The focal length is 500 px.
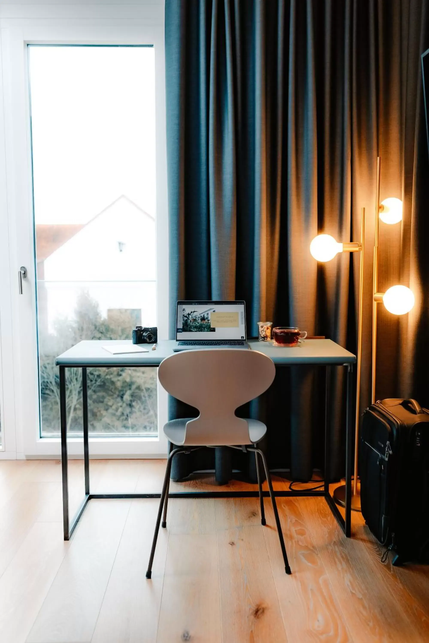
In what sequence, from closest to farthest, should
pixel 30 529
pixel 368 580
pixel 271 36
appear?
pixel 368 580, pixel 30 529, pixel 271 36

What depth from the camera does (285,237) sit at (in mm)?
2486

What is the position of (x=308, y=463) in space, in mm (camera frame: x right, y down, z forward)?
(466, 705, 2463)

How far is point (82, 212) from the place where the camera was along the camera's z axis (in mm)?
2650

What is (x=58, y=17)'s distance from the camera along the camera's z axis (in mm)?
2498

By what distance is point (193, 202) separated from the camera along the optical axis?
2465 mm

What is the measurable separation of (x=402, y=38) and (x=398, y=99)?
0.97ft

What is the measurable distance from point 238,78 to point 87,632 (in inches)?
90.9

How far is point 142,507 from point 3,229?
1590 millimetres

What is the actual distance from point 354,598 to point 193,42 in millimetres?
2436

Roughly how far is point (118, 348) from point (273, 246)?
36.2 inches

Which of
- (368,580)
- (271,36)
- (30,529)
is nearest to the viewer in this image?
(368,580)

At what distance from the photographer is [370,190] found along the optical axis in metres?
2.39

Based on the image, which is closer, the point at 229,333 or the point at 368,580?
the point at 368,580

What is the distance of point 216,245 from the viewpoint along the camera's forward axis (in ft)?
7.81

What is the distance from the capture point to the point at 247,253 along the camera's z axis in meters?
2.47

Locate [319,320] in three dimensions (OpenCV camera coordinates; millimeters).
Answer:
(536, -3, 2529)

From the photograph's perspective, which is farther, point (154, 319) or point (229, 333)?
point (154, 319)

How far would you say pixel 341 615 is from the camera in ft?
4.96

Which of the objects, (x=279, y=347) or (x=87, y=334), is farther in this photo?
(x=87, y=334)

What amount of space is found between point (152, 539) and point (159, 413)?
2.78 ft

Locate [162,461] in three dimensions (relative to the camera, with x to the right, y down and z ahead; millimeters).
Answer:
(-286, 770, 2727)

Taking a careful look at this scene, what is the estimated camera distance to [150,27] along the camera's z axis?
2.52 m
